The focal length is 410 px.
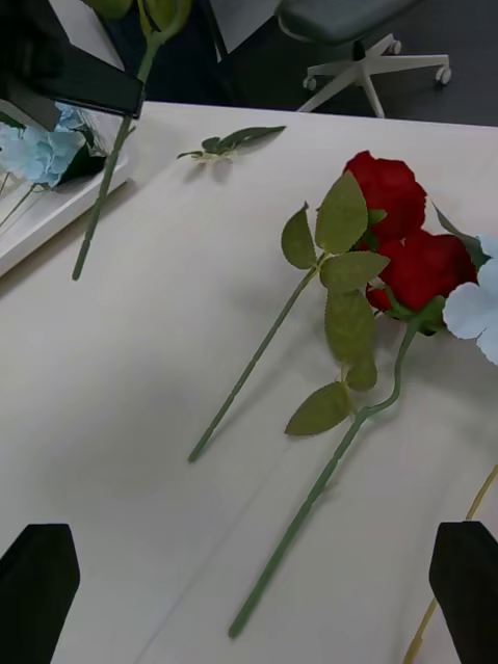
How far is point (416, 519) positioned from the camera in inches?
10.19

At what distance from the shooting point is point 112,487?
34.3 cm

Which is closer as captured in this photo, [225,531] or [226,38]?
[225,531]

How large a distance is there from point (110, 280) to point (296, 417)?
1.012ft

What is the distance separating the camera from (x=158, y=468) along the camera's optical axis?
339 mm

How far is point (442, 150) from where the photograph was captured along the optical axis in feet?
1.445

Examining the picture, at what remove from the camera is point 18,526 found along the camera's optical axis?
35.2 cm

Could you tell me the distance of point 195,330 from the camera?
0.410m

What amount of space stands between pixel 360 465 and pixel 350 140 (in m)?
0.398

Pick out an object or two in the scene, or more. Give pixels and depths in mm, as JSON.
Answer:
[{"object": "blue flower", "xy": [35, 153], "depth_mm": 609}]

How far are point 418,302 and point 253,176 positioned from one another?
0.326 m

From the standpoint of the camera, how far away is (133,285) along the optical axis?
1.591ft

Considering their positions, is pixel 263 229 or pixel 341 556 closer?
pixel 341 556

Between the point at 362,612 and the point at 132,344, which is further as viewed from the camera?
the point at 132,344

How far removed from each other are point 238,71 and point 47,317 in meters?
2.531

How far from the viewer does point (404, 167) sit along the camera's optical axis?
343mm

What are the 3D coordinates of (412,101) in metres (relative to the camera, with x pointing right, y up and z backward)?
(0.683, 0.967, -1.703)

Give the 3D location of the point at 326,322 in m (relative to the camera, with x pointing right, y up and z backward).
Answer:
(0.065, 0.008, -0.345)
